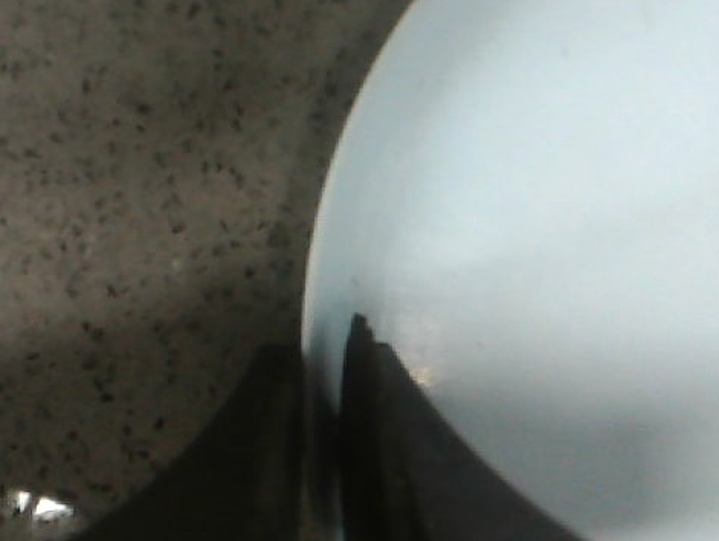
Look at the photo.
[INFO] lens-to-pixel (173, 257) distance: 12.9 centimeters
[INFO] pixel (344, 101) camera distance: 13.2 centimeters
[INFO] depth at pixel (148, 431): 12.8 centimeters
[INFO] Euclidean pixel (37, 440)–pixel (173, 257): 3.8 centimeters
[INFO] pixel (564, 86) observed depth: 14.0 centimeters
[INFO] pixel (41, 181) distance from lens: 12.6 centimeters
